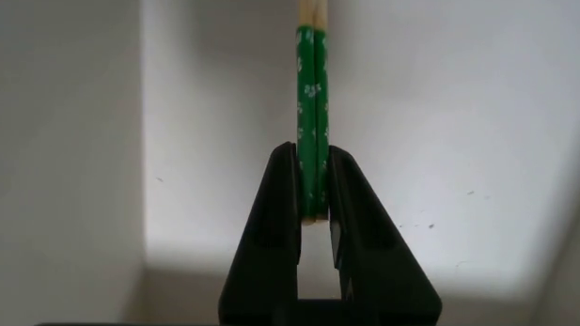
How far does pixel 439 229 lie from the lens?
0.240m

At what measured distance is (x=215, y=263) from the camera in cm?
25.1

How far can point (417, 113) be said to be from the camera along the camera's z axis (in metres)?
0.212

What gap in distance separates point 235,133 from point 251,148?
0.61 inches

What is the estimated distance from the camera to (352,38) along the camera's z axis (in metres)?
0.197

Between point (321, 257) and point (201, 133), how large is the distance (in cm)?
12.6

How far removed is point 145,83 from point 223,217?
110 mm

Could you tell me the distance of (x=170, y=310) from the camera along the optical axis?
0.265m

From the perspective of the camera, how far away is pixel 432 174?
22.7 cm

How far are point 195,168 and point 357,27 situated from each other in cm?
14.6

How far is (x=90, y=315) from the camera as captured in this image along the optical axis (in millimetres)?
180

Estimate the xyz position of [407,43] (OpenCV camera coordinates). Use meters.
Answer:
(0.076, -0.077, 0.198)

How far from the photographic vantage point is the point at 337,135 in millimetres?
217

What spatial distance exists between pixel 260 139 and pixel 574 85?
0.215 metres

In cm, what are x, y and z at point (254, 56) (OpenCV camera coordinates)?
(-2.3, -6.9, 19.7)

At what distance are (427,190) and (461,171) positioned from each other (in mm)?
27

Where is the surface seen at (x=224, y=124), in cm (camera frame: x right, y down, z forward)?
(-4.6, -2.7, 21.3)

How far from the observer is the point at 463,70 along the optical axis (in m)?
0.203
